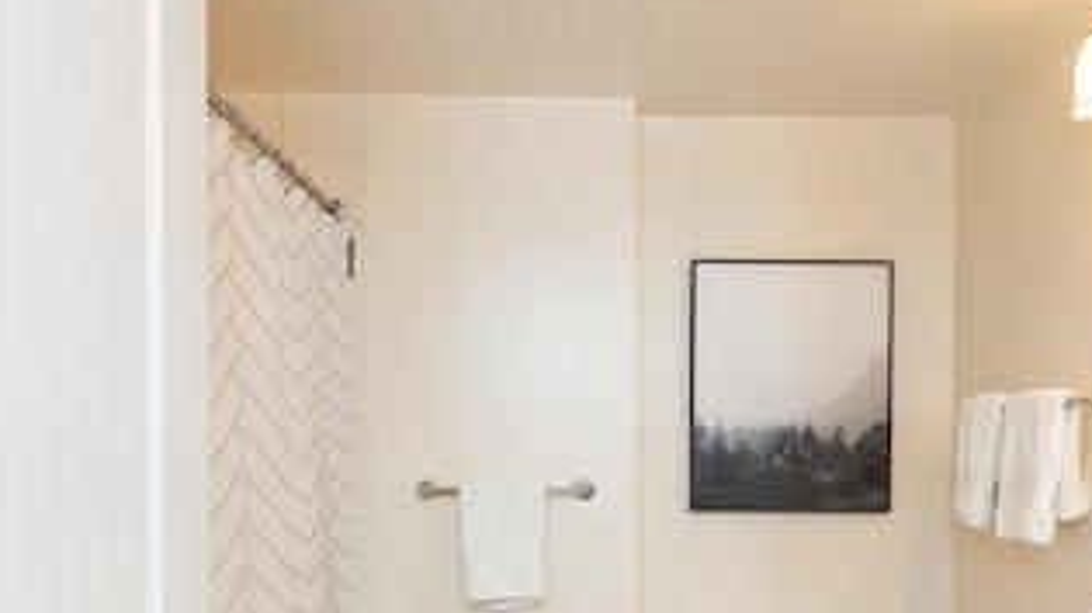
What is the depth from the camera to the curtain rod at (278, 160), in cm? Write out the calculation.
Opposite edges: (206, 97), (345, 215)
Real size parallel to the image plane ≈ 39.0 cm
Size in pixels = √((345 - 206)² + (215 - 97)²) = 182 px
Focal length ≈ 960 px
Distance = focal length × real size / size in pixels = 960 × 39.0 / 182 = 205.7 cm
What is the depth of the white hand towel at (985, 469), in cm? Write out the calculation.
Opposite edges: (988, 391), (969, 528)
Real size parallel to the image plane ≈ 37.1 cm
Size in pixels = √((988 - 969)² + (528 - 391)²) = 138 px
Distance = focal length × real size / size in pixels = 960 × 37.1 / 138 = 258.1 cm
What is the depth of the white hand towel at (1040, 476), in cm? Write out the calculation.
Opposite edges: (1051, 387), (1040, 546)
Real size parallel to the image plane ≈ 37.5 cm
Size in pixels = √((1051 - 1040)² + (546 - 387)²) = 159 px
Distance = focal length × real size / size in pixels = 960 × 37.5 / 159 = 226.4 cm
